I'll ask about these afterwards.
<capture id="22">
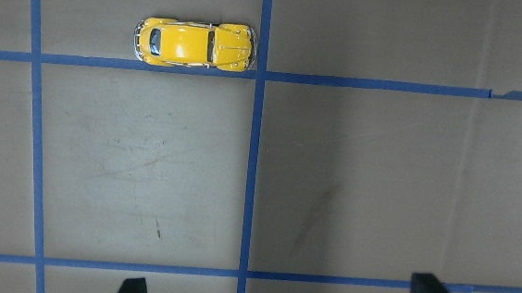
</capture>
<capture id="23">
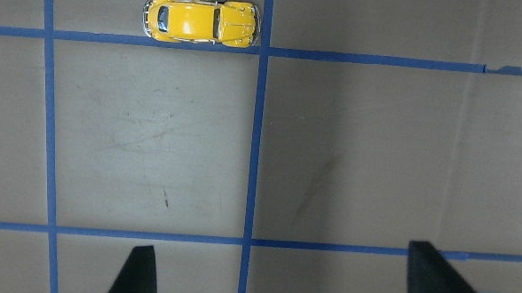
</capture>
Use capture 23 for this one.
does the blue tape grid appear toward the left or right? left
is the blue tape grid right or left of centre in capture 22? left
